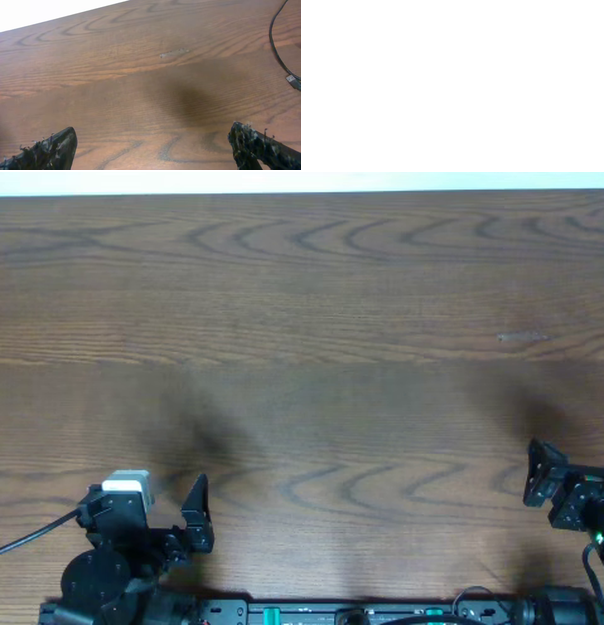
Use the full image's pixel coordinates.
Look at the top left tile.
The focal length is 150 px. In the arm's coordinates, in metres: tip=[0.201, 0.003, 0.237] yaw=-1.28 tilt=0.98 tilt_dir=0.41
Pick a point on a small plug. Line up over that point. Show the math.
Small plug: pixel (293, 81)
Where the gripper would land: (171, 165)
Offset right in the image ≈ 0.279 m
Offset up in the image ≈ 0.158 m
Image right, in the arm's axes = (cos(yaw), sin(yaw)) = (cos(-1.28), sin(-1.28)) = (0.287, -0.958)
Image up, in the arm's axes = (-sin(yaw), cos(yaw)) = (0.958, 0.287)
Move = offset right × image right + offset up × image up = 0.279 × (0.287, -0.958) + 0.158 × (0.958, 0.287) = (0.231, -0.222) m
Goal = tip + move = (0.201, 0.003) + (0.231, -0.222) = (0.432, -0.219) m
Length of the move = √(0.231² + (-0.222)²) = 0.320 m
Lined up before moving (within 0.02 m)? 0.320 ≥ 0.02, so no
